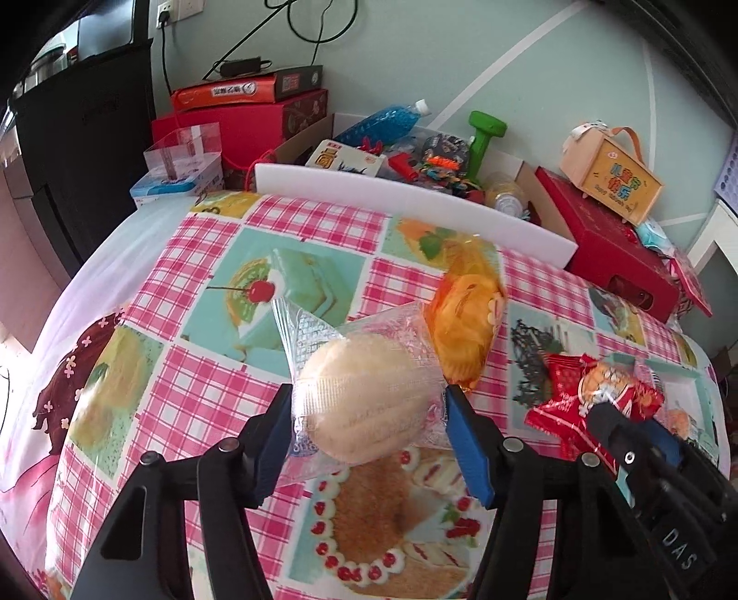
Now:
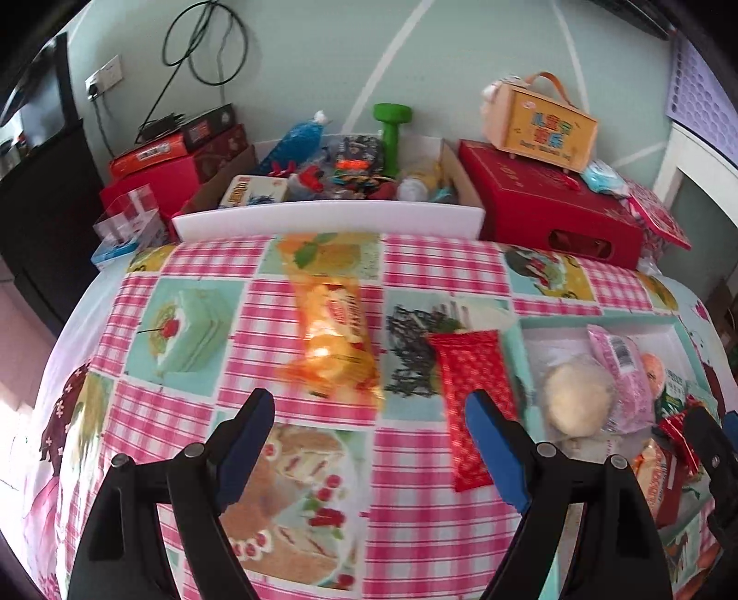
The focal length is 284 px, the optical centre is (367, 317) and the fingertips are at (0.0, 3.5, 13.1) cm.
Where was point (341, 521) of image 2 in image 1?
[476, 530]
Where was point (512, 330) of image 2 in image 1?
[607, 362]
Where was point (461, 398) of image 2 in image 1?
[571, 415]
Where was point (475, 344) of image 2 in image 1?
[579, 368]
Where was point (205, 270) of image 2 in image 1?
[310, 231]
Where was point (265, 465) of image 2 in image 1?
[400, 474]
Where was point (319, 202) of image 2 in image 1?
[436, 193]
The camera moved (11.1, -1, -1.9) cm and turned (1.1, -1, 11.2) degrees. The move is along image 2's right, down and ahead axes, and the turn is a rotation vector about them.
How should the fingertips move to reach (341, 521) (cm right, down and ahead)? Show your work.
Match in image 1: (476, 530)
Lens distortion: too large to triangulate
Estimated depth: about 14.5 cm
Right of the camera: about -1.7 cm
Down from the camera: about 12.9 cm
From the fingertips = (right, down, depth) - fingertips = (-1.7, 12.9, 14.5) - (0.0, 3.5, 13.1) = (-1.7, 9.4, 1.4) cm
If I closed now, would that point be between the fingertips? no
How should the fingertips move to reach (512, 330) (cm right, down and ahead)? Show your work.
Match in image 1: (607, 362)
Lens distortion: too large to triangulate
Estimated depth: about 21.0 cm
Right of the camera: about 11.8 cm
Down from the camera: about 1.1 cm
From the fingertips = (right, down, depth) - fingertips = (11.8, 1.1, 21.0) - (0.0, 3.5, 13.1) = (11.8, -2.4, 7.9) cm
If I closed now, would that point be between the fingertips? no
